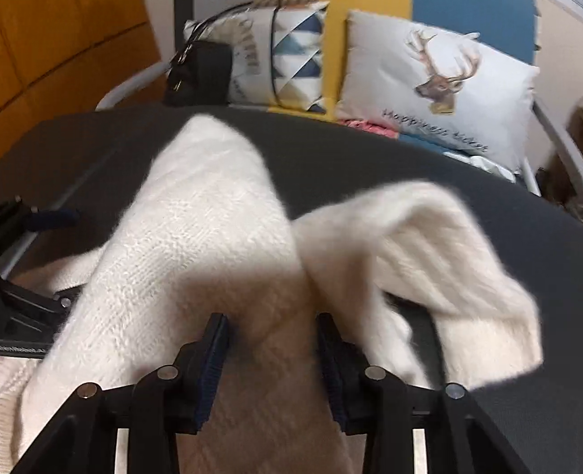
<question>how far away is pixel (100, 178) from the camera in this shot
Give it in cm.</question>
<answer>Roughly 30.5 centimeters.</answer>
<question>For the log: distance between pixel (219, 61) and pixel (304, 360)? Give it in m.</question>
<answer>Roughly 0.771 meters.</answer>
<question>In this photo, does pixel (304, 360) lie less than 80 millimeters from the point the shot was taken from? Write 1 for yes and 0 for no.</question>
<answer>0</answer>
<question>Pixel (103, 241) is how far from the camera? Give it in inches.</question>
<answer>Roughly 9.1 inches.</answer>
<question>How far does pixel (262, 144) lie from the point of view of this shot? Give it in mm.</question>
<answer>Roughly 299 millimeters.</answer>
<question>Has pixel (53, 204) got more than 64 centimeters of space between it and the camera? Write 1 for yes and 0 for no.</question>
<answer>0</answer>
